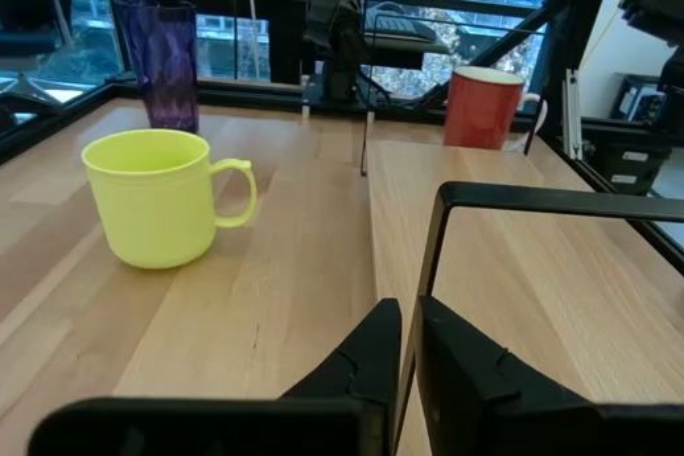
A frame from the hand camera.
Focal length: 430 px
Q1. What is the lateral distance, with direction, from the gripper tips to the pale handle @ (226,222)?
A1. left 142 mm

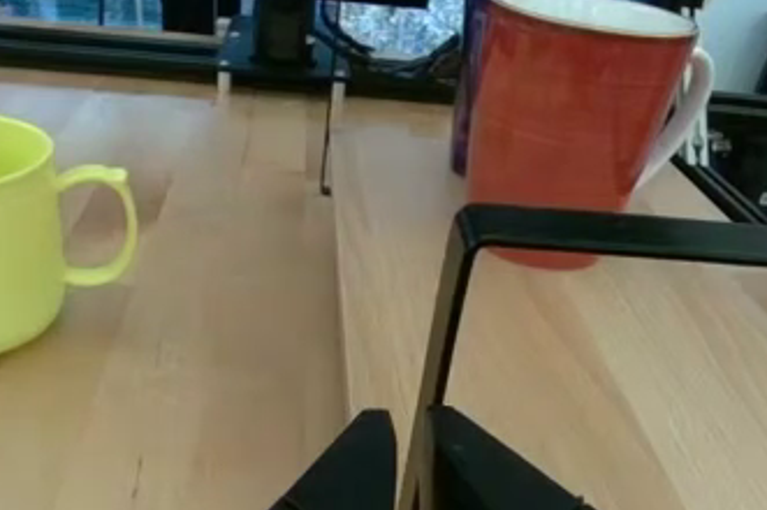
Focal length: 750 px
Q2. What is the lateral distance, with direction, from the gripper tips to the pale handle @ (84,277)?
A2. left 145 mm

